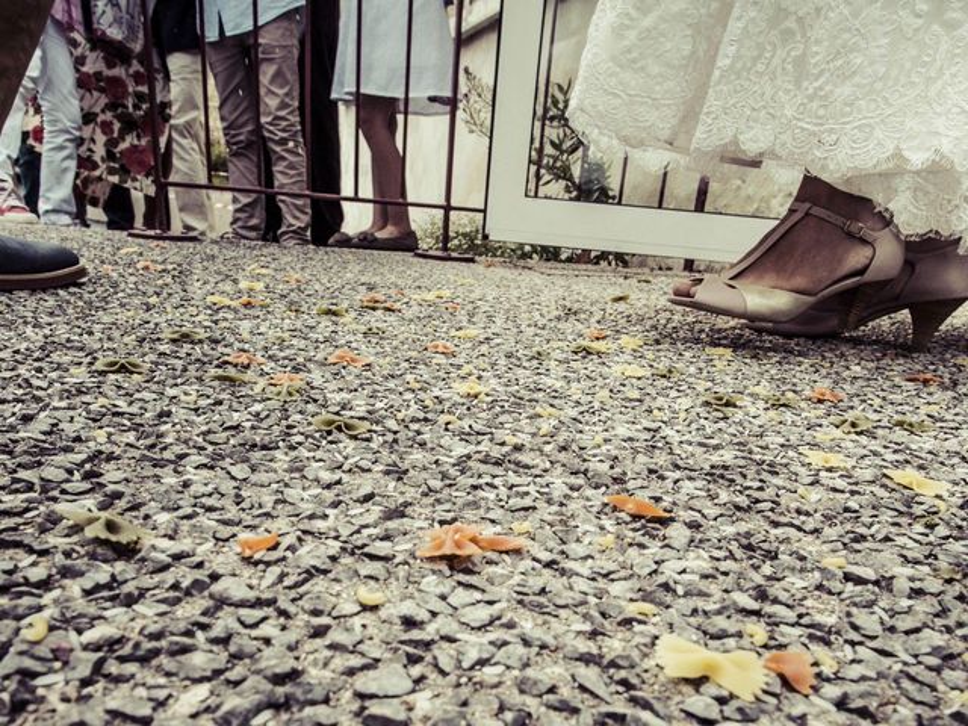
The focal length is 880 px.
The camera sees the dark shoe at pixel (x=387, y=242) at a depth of 2.34 meters.
